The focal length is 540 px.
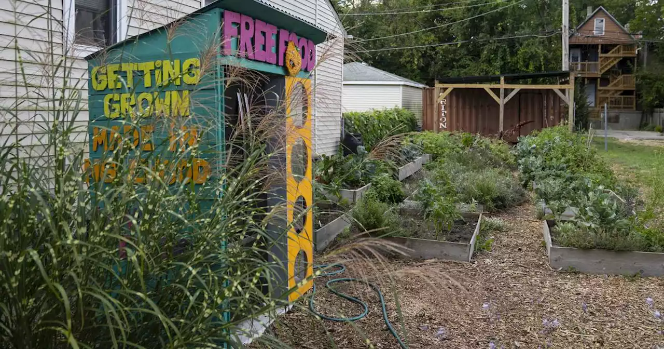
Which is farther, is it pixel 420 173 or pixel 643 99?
pixel 643 99

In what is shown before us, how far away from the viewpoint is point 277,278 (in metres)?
2.49

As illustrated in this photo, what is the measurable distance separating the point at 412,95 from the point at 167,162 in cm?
2449

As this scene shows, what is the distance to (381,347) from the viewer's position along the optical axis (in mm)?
3357

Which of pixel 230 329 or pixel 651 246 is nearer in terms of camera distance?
pixel 230 329

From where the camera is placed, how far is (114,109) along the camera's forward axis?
3.07 metres

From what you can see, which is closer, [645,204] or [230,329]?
[230,329]

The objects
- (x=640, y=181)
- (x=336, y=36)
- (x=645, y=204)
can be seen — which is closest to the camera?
(x=336, y=36)

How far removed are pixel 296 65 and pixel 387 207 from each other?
2620mm

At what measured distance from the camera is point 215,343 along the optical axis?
6.84 feet

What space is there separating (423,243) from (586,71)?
40303mm

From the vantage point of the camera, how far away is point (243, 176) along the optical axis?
6.81 ft

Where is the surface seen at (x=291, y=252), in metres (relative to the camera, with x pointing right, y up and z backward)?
(-0.27, -0.52, -3.64)

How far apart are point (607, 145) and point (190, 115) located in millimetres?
20834

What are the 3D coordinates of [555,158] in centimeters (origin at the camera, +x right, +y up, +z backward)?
(371, 26, -903)

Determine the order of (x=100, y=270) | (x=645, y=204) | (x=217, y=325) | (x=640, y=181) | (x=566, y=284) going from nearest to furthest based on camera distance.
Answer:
(x=100, y=270) < (x=217, y=325) < (x=566, y=284) < (x=645, y=204) < (x=640, y=181)

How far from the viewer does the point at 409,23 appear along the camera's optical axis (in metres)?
35.5

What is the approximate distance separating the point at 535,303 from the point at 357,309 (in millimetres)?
1412

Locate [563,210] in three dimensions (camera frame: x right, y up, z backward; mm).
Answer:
(2436, -375, -5727)

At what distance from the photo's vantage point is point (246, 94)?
348 cm

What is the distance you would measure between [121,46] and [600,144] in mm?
21186

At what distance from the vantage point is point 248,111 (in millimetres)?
2402

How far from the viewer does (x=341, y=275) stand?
4.60 meters
